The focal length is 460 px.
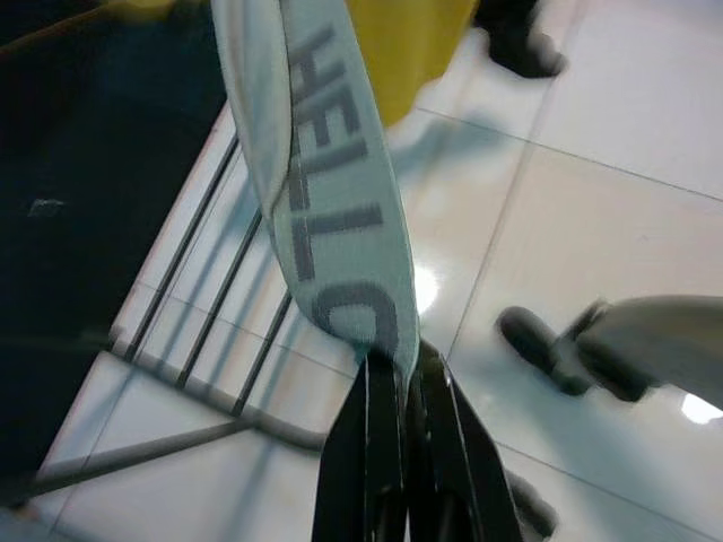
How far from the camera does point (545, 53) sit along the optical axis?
2.992 feet

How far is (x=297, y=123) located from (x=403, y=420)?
0.089 m

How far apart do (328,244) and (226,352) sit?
0.791m

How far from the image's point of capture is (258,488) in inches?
31.42

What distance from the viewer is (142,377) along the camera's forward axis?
0.867 meters

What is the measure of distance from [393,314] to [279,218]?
0.172 feet

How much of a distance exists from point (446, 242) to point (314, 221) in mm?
770

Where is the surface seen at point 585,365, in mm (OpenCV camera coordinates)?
(267, 111, 545)

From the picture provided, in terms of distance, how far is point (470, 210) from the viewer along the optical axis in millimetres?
889

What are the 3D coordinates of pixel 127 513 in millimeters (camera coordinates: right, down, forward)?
(-419, 431, 818)

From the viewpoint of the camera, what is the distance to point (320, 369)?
836 millimetres

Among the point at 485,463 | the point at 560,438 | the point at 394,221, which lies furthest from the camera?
the point at 560,438

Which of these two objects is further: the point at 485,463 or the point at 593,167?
the point at 593,167

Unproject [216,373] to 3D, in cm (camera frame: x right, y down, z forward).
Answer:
(-27.1, 18.8, 85.2)

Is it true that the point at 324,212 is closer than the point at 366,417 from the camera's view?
No

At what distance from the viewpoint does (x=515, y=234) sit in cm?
87.2

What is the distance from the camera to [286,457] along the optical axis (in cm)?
80.4

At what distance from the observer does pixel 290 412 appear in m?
0.821

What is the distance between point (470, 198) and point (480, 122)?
0.552 feet

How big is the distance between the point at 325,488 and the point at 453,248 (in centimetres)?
82.3

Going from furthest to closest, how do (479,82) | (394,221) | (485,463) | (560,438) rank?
(479,82) → (560,438) → (394,221) → (485,463)

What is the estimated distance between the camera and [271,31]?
13.5 cm
